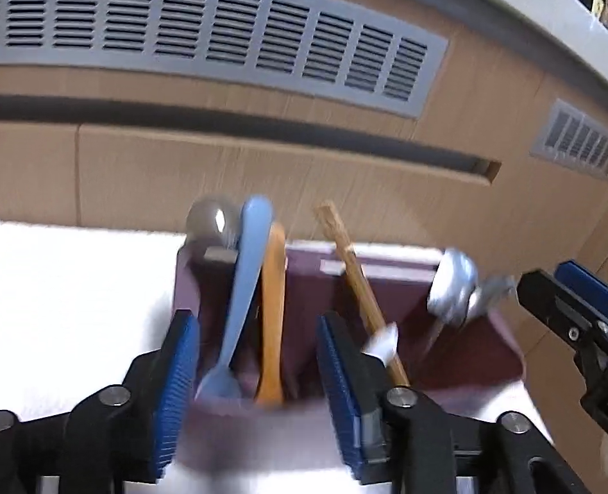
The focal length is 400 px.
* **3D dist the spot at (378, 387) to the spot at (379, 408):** 8 millimeters
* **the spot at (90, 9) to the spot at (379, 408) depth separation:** 119 millimeters
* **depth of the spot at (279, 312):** 193 millimeters
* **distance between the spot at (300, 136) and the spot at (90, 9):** 201 millimeters
